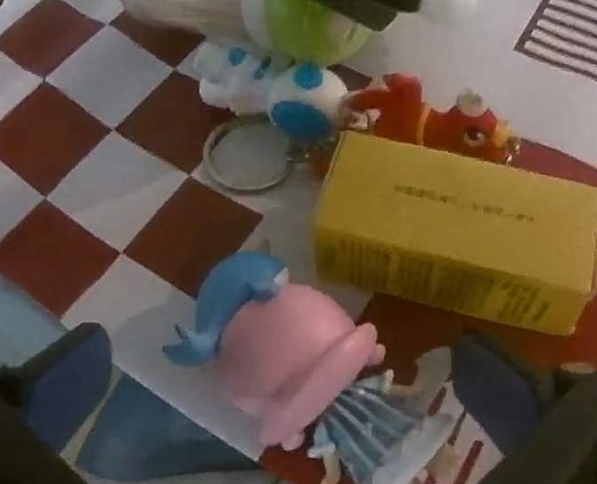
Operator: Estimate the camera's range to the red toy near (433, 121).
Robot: approx. 182mm
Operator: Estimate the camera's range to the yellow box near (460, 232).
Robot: approx. 157mm
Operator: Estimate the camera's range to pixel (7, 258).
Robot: approx. 188mm
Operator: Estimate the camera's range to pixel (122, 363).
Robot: approx. 175mm
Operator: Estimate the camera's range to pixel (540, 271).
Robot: approx. 150mm
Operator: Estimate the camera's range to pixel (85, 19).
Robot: approx. 232mm
